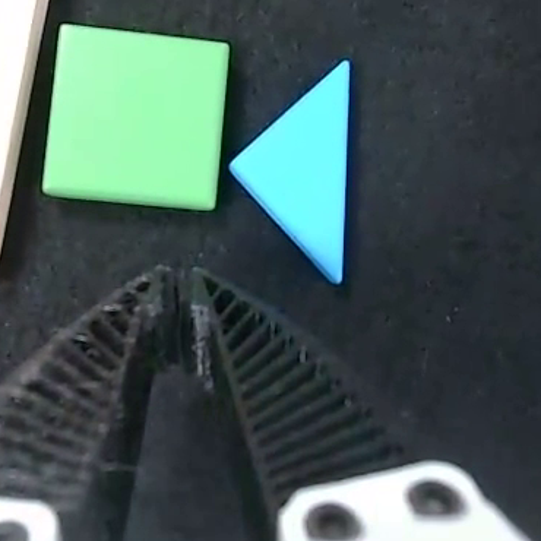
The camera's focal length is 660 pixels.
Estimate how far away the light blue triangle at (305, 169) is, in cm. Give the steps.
Real size ≈ 2.6 cm
Opposite edges: (230, 168), (347, 171)
Size in the image = sqrt((347 - 230)^2 + (171 - 168)^2) = 117 px
Depth = focal length * real size / size in the image = 660 * 2.6 / 117 = 14.7 cm
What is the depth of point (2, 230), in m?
0.146
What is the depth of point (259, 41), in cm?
15.5
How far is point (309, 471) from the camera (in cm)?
8.3
